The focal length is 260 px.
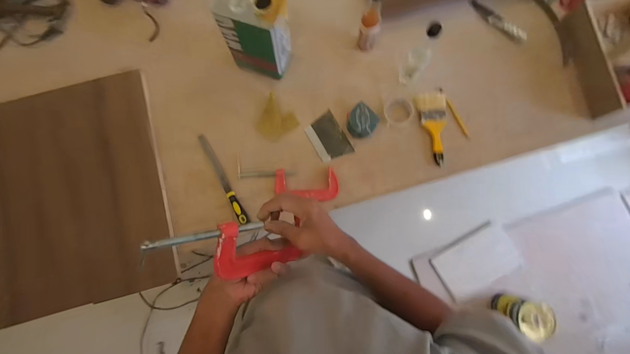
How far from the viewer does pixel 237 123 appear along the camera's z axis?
0.772m

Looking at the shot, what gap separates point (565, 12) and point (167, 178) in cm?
128.0

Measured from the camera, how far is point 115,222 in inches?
28.50

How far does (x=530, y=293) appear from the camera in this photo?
1.304 m

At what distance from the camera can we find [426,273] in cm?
140.0

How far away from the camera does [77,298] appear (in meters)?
0.674

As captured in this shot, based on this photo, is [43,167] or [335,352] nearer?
[335,352]

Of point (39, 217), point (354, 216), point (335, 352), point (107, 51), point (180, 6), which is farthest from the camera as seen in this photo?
point (354, 216)

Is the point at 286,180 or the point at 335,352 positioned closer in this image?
the point at 335,352

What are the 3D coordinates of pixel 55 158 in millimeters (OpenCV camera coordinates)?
(-751, -54, 767)

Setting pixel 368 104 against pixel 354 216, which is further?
pixel 354 216

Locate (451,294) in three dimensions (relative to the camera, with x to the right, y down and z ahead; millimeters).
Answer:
(705, 608, 1362)

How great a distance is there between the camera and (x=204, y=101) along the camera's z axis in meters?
0.770

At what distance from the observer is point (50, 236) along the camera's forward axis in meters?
0.698

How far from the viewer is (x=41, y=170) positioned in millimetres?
752

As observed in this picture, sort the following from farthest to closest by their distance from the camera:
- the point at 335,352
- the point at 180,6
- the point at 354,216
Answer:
the point at 354,216, the point at 180,6, the point at 335,352

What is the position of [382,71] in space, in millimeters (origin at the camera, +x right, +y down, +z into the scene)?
(205, -323, 805)

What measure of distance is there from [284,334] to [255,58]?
2.246 ft

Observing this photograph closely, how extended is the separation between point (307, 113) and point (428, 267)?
1099 millimetres

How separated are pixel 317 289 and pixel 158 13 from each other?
95.8cm

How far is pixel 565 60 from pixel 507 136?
1.017 feet

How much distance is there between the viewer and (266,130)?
77.0 cm

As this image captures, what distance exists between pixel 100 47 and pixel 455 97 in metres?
1.188
